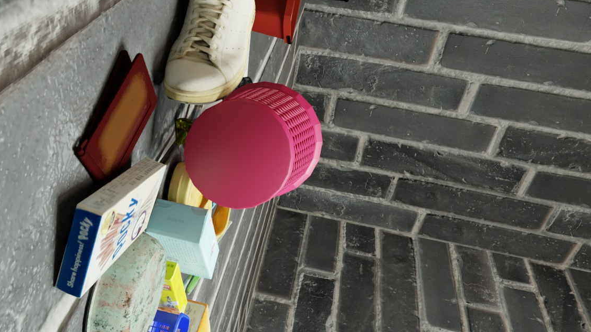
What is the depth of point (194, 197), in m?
0.736
